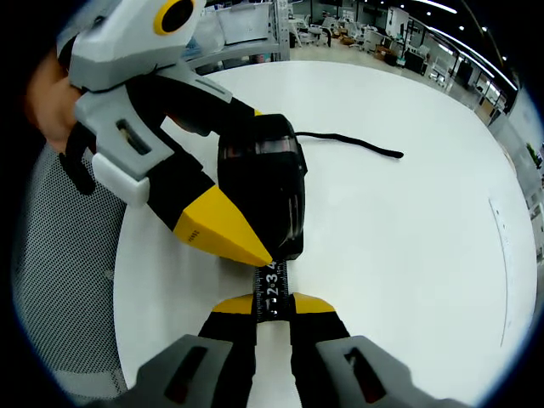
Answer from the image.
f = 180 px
depth from camera for the blade near (272,288)
Measure in inches. Round it. Answer: 4 inches.
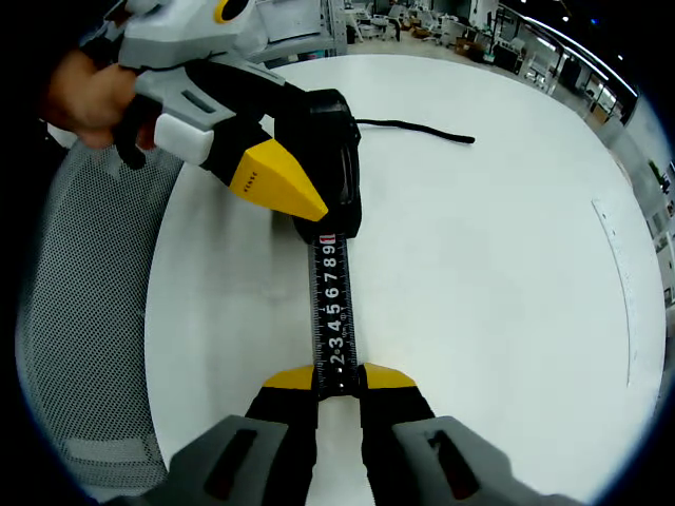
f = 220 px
depth from camera for the short-drawn blade near (331,305)
Measure in inches. Round it. Answer: 5 inches.
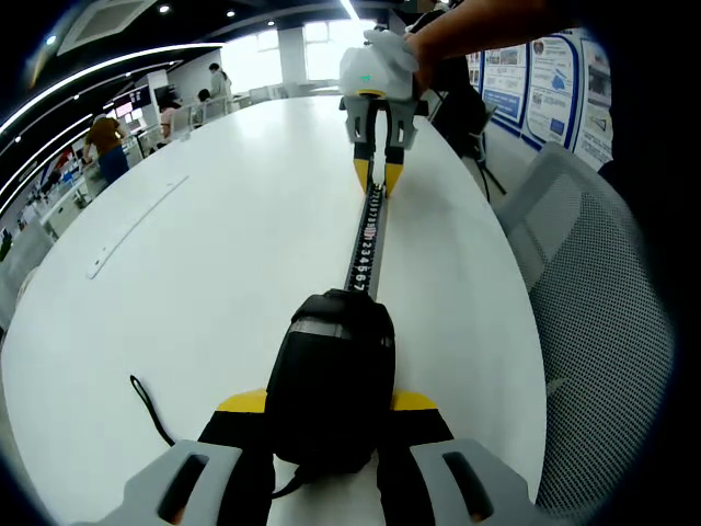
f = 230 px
depth from camera for the point at (482,221)
Measure in inches. Round it. Answer: 10 inches.
